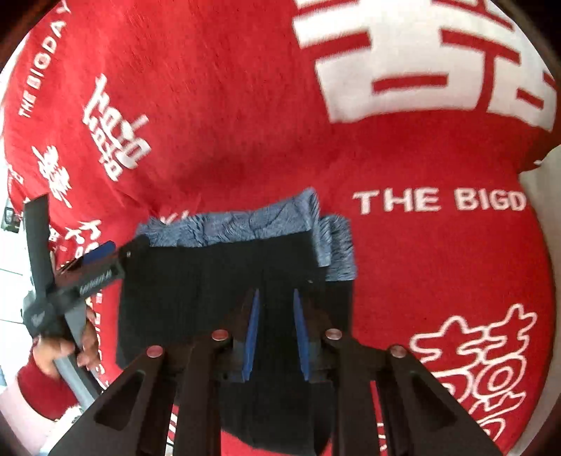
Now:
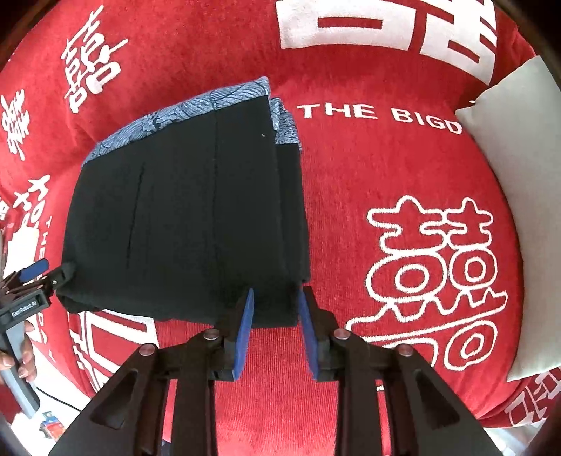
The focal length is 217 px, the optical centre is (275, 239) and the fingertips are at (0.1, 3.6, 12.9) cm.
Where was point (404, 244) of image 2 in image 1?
[438, 367]
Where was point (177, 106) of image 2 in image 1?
[219, 226]
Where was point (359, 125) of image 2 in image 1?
[421, 222]
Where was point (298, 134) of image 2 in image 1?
[354, 243]
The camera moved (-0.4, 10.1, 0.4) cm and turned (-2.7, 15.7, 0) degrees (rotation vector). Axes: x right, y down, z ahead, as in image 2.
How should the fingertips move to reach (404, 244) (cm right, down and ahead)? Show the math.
Match in image 1: (438, 367)
Lens distortion: too large to triangulate
Depth by eye ≈ 16.0 cm
Right of the camera ≈ 10.9 cm
Down from the camera ≈ 0.4 cm
From the fingertips = (right, down, depth) − fingertips = (10.9, 0.4, 16.0) − (0.1, 3.6, 12.9) = (10.8, -3.2, 3.1) cm
Between the fingers? no
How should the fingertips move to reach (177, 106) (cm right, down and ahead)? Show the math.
Match in image 1: (219, 226)
Lens distortion: too large to triangulate
Depth by eye ≈ 15.0 cm
Right of the camera ≈ -8.7 cm
Down from the camera ≈ -11.8 cm
From the fingertips = (right, down, depth) − fingertips = (-8.7, -11.8, 15.0) − (0.1, 3.6, 12.9) = (-8.8, -15.4, 2.1) cm
Between the fingers? no
